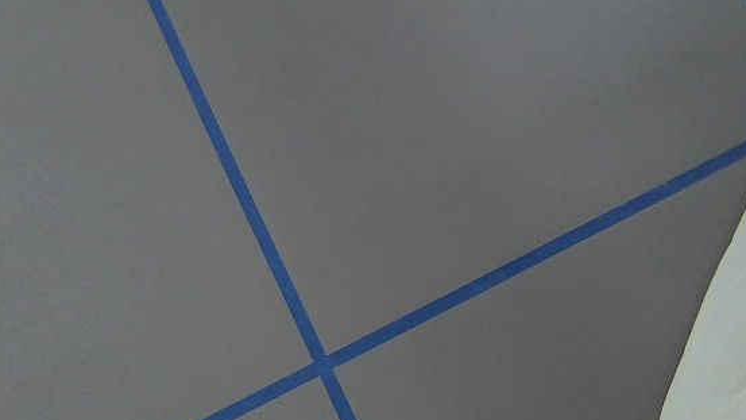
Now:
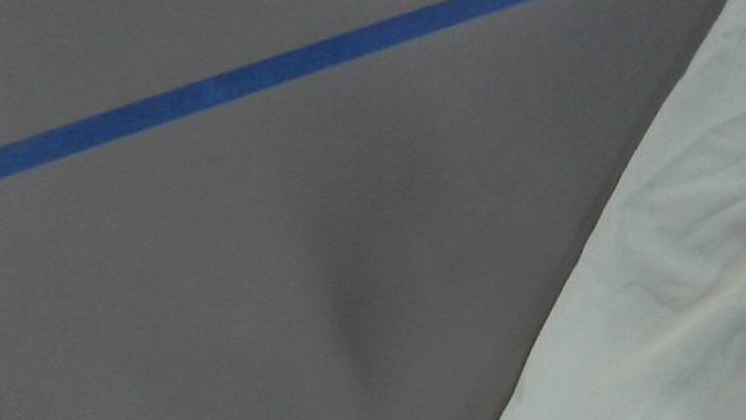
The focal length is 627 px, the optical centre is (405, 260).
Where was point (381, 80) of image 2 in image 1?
[561, 269]
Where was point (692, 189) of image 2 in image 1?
[745, 306]
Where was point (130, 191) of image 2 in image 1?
[447, 340]
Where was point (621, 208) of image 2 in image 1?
[704, 322]
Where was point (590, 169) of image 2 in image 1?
[683, 302]
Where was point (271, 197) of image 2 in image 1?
[514, 336]
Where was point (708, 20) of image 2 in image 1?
[742, 208]
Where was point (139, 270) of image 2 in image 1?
[456, 378]
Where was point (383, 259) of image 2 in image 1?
[575, 362]
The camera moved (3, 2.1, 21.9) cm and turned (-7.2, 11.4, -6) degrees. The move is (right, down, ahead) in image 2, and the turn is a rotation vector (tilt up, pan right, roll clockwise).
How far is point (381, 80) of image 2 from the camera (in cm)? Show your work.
In image 1: (561, 269)
Lens distortion: small
Corrected for the turn = (561, 269) rotated by (7.2, -11.4, 6) degrees = (436, 200)
Disparity in y = 200 - 80 = 120 px
Pixels from centre = 200 - 260 = -60 px
Depth = (focal length * move down - pixels from centre * move ahead) / disparity = (627 * 2.1 - (-60) * 21.9) / 120 = (1316.7 - (-1314)) / 120 = 2630.7 / 120 = 21.9 cm
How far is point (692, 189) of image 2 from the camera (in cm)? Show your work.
In image 1: (745, 306)
Lens distortion: small
Corrected for the turn = (745, 306) rotated by (7.2, -11.4, 6) degrees = (595, 253)
Disparity in x = 595 - 692 = -97 px
Pixels from centre = 595 - 405 = 190 px
Depth = (focal length * move right - pixels from centre * move ahead) / disparity = (627 * 3 - 190 * 21.9) / (-97) = (1881 - 4161) / (-97) = -2280 / (-97) = 23.5 cm
